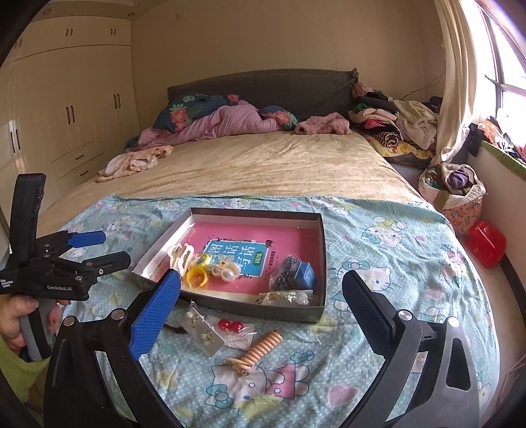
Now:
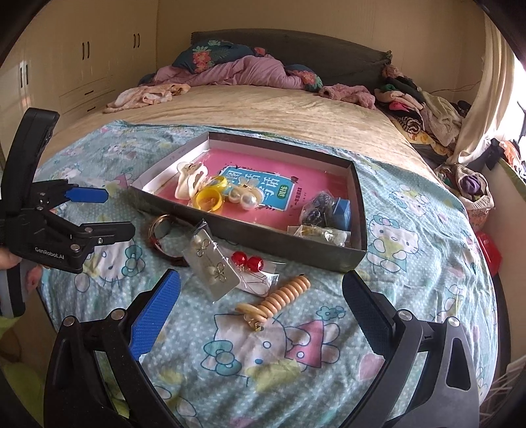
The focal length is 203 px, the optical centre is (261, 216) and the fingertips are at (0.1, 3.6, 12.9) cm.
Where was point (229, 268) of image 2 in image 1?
[215, 334]
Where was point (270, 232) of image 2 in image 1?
[244, 303]
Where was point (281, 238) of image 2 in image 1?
[254, 306]
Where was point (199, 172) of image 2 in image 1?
[186, 252]
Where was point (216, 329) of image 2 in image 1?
[213, 376]
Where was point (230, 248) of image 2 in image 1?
[217, 315]
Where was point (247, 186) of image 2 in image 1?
[225, 263]
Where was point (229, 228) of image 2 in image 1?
[214, 301]
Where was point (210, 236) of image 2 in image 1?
[199, 311]
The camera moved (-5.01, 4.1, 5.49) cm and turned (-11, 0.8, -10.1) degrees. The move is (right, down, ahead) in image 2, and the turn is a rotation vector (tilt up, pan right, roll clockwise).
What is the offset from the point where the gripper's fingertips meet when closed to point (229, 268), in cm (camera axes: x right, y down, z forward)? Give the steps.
Match in image 1: (215, 334)
Lens distortion: too large to triangulate
Depth by eye ≈ 17.9 cm
Right of the camera = (x − centre x) × depth ÷ focal length = (229 − 261) × 17.9 ÷ 203 = -2.8 cm
Down from the camera = (y − centre y) × depth ÷ focal length = (268 − 216) × 17.9 ÷ 203 = 4.6 cm
From the fingertips = (right, down, depth) − fingertips = (-2.8, 4.6, 17.9) − (0.1, 3.6, 12.9) = (-2.9, 1.0, 5.0) cm
Would the fingertips close on that exact spot? no
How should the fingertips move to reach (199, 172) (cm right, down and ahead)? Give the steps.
Match in image 1: (186, 252)
Lens distortion: too large to triangulate
Depth by eye ≈ 27.5 cm
Right of the camera ≈ -8.8 cm
Down from the camera ≈ -6.3 cm
From the fingertips = (right, down, depth) − fingertips = (-8.8, -6.3, 27.5) − (0.1, 3.6, 12.9) = (-8.9, -9.9, 14.6) cm
Would the fingertips close on that exact spot? no
